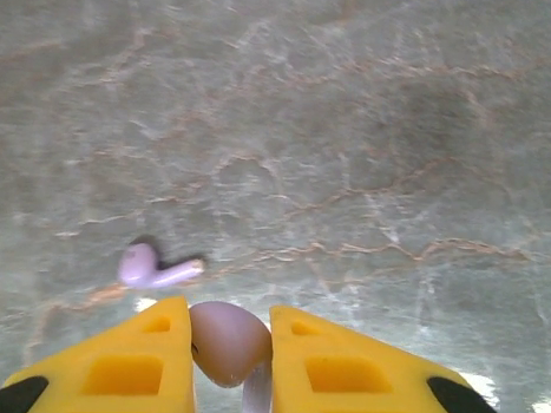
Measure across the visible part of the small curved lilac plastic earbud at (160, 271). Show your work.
Real size: about 2.6 cm
Opposite edges: (122, 260), (185, 279)
Size in the image = sqrt((185 - 122)^2 + (279 - 260)^2) = 66 px
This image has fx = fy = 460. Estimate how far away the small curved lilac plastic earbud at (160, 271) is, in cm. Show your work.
Distance from the camera = focal length * real size / size in the image = 460 * 2.6 / 66 = 18.1 cm
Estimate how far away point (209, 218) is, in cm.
17.4
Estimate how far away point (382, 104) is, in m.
0.15
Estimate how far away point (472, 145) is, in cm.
14.1
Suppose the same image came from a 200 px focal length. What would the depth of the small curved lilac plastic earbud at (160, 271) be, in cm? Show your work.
Distance from the camera = focal length * real size / size in the image = 200 * 2.6 / 66 = 7.9 cm
